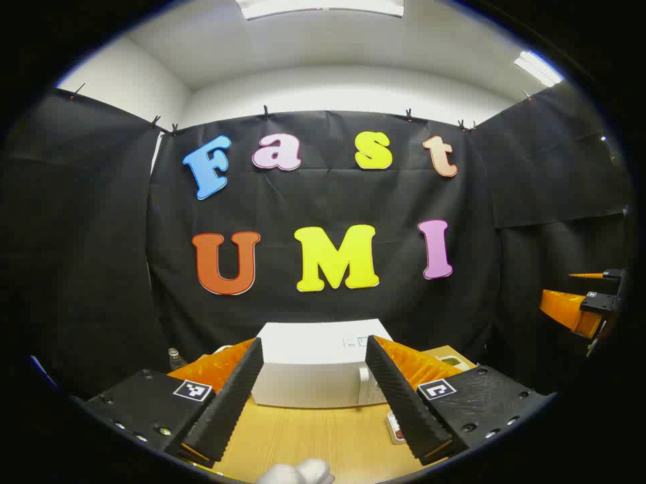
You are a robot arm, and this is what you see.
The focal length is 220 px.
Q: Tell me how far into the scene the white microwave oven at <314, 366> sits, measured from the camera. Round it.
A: 41cm
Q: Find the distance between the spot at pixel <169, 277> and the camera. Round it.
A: 74cm
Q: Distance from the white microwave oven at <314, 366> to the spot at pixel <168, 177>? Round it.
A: 105cm
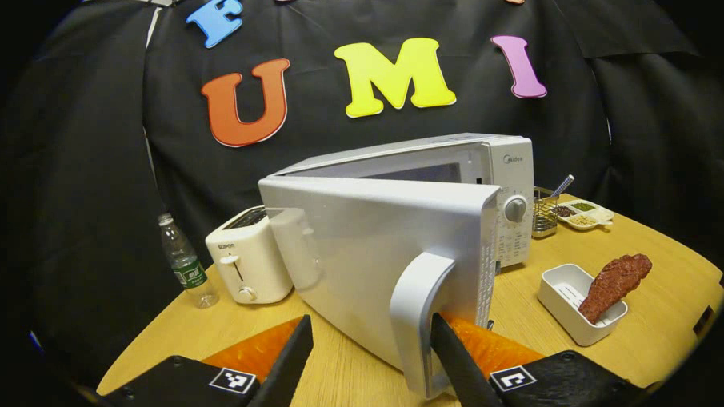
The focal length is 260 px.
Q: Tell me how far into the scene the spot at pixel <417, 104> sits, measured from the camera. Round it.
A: 70cm
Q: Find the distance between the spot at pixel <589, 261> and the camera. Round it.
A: 32cm
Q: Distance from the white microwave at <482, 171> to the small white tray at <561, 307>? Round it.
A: 25cm
